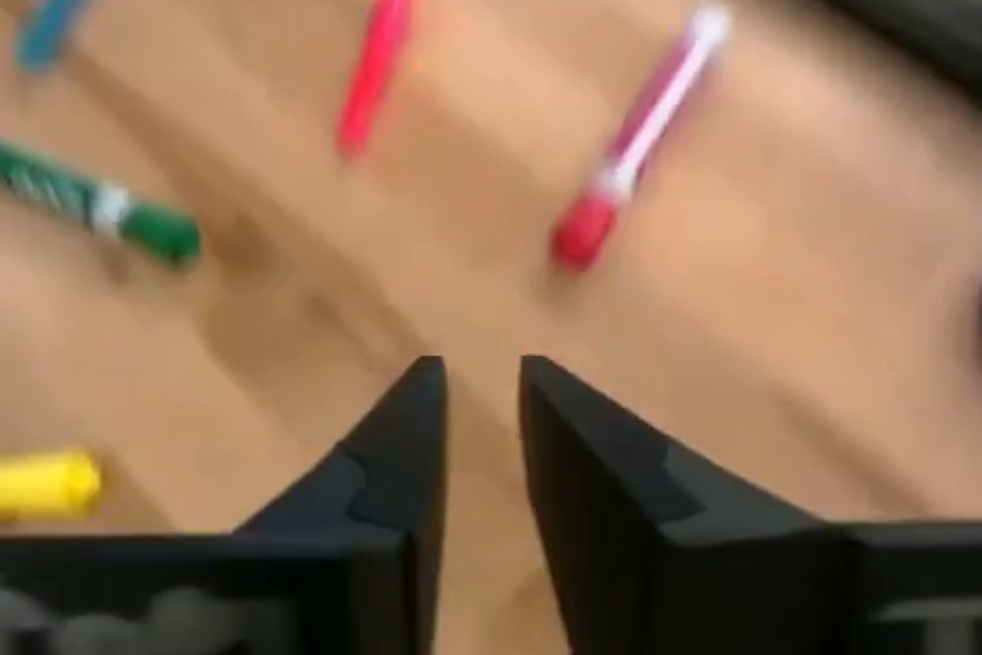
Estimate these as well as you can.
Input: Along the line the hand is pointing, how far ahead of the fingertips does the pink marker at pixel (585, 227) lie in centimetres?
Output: 12.8cm forward.
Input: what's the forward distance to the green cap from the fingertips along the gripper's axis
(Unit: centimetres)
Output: I'd say 13.2cm.
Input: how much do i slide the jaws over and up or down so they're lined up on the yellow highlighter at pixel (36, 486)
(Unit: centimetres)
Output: 13.1cm left and 7.9cm down in the gripper frame.
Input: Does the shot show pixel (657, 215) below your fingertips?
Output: No.
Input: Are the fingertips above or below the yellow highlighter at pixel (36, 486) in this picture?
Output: In the picture, the fingertips are above the yellow highlighter at pixel (36, 486).
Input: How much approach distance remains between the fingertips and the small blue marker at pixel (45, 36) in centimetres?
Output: That'd be 20.9cm.
